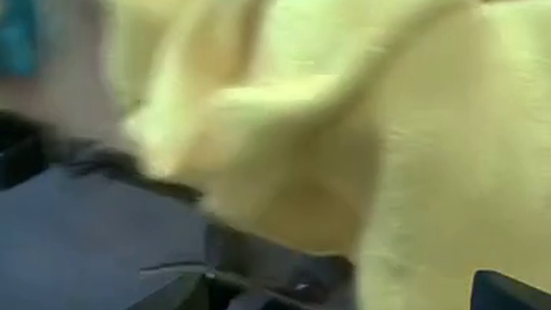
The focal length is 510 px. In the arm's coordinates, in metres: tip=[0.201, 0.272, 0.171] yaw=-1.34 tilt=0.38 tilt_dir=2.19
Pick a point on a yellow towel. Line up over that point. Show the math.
Yellow towel: pixel (475, 128)
Spot straight below the gripper: (395, 185)
Offset right in the image ≈ 0.020 m
Offset up in the image ≈ 0.016 m
Image right, in the arm's axes = (cos(yaw), sin(yaw)) = (cos(-1.34), sin(-1.34)) = (0.229, -0.973)
Image up, in the arm's axes = (-sin(yaw), cos(yaw)) = (0.973, 0.229)
Move = offset right × image right + offset up × image up = 0.020 × (0.229, -0.973) + 0.016 × (0.973, 0.229) = (0.020, -0.016) m
Goal = tip + move = (0.201, 0.272) + (0.020, -0.016) = (0.221, 0.256) m
Length of the move = √(0.020² + (-0.016)²) = 0.026 m
Already lined up (within 0.02 m)? 0.026 ≥ 0.02, so no
